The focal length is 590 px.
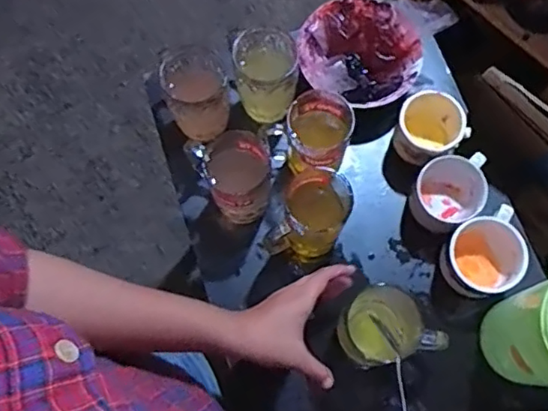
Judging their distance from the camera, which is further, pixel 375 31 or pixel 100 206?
pixel 100 206

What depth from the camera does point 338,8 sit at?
2.524 ft

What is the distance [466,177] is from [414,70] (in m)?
0.150

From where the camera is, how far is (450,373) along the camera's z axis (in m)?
0.693

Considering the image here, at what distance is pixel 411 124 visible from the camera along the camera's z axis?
29.79 inches

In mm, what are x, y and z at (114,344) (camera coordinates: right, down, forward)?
(-141, 123, 526)

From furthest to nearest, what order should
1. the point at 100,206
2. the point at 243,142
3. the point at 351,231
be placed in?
the point at 100,206
the point at 351,231
the point at 243,142

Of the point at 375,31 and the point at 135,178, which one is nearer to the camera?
the point at 375,31

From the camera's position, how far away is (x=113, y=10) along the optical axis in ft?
5.520

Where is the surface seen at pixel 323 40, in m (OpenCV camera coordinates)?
(0.066, -0.219, 0.781)

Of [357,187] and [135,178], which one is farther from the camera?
[135,178]

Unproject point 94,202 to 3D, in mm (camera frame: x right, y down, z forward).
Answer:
(-469, -9, 1559)

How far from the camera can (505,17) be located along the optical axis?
0.851 meters

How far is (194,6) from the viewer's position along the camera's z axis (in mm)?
1924

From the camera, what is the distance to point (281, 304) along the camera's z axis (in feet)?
1.936

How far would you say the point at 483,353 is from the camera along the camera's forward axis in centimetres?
67.5

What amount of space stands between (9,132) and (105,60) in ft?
1.071

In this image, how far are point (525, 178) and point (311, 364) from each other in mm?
621

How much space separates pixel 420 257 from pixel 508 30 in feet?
1.246

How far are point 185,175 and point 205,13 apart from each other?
134.4 cm

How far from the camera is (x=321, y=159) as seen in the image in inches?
26.25

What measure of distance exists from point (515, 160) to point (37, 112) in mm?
1258

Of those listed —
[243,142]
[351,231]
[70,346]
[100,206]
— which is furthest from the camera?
[100,206]
